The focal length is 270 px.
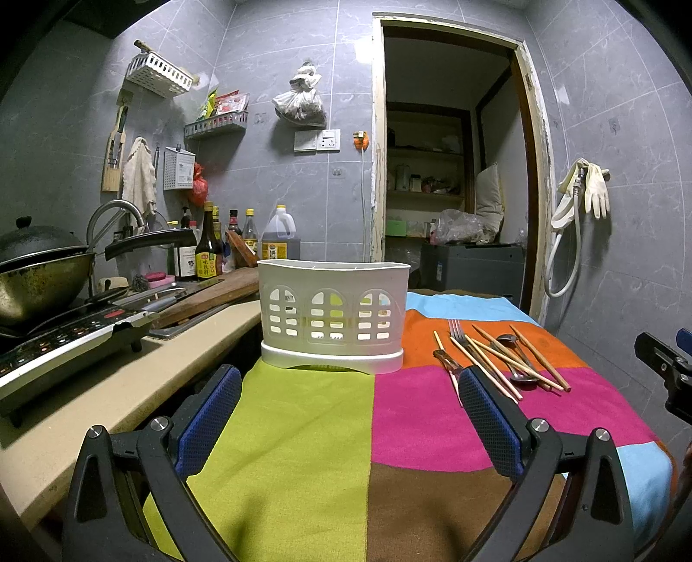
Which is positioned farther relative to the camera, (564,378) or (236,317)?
(236,317)

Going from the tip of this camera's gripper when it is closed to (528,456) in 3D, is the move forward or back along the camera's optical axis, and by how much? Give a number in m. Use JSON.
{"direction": "back", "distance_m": 0.077}

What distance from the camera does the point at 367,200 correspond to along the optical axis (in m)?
0.898

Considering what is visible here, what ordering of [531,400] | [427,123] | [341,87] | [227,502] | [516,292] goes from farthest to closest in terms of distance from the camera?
[427,123] → [516,292] → [341,87] → [531,400] → [227,502]

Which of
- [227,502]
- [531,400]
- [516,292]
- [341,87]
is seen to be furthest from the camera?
[516,292]

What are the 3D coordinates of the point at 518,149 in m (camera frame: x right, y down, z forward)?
(1.022, -0.855, 1.177)

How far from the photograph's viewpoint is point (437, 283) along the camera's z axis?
4.588 ft

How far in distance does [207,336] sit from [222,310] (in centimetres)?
14.4

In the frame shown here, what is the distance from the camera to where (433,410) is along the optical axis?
232mm

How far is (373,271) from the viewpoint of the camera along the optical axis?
0.286m

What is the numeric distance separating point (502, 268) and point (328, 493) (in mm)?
1426

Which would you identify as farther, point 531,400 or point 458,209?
point 458,209

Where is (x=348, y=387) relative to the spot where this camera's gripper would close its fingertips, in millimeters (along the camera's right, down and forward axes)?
(1, 68, 145)

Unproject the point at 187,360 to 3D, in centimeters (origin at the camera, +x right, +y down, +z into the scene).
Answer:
(-21.0, 8.9, 29.5)

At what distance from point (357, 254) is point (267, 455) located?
0.821 metres

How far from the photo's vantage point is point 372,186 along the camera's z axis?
0.887 m

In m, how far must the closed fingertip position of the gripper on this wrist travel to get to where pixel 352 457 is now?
0.099

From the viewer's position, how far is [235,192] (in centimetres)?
92.5

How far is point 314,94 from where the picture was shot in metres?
0.760

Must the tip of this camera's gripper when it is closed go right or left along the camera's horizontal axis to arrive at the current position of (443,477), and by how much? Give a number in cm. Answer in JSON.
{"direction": "right", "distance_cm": 6.9}

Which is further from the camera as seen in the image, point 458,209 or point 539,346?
point 458,209

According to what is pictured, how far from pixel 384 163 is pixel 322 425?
931 millimetres

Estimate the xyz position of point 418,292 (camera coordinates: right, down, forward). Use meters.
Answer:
(0.188, 0.001, 0.683)

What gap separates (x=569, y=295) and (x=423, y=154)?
170.7cm

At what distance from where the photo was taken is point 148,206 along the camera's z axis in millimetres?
635

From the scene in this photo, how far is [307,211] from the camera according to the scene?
0.921 metres

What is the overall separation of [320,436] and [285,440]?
0.029 meters
